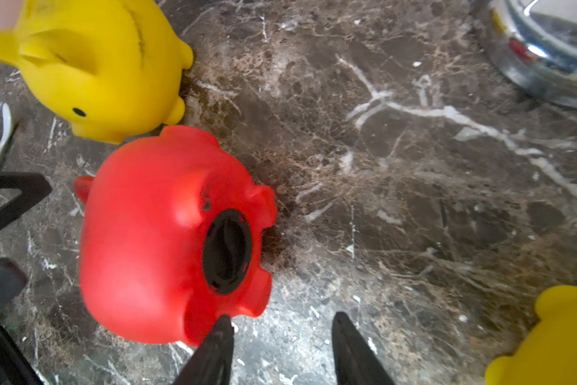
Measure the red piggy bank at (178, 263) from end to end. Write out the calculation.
Actual size ≈ 10.9 cm
Edges: (171, 126), (183, 342)
Size in pixels = √((183 - 171)² + (342 - 126)²) = 216 px
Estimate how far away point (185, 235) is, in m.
0.106
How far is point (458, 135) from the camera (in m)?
0.150
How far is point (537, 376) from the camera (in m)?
0.096
